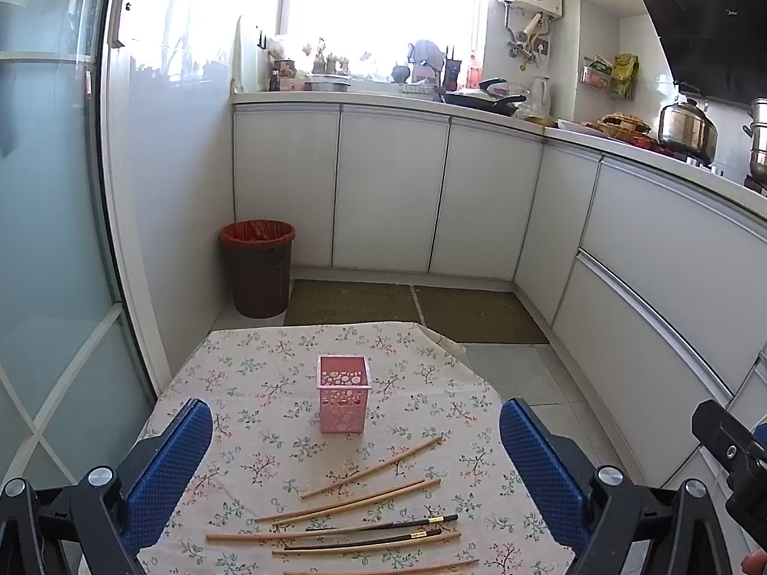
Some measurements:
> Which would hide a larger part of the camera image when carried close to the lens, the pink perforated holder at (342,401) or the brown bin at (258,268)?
The brown bin.
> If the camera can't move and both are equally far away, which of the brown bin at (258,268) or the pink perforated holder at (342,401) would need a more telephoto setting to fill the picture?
The pink perforated holder.
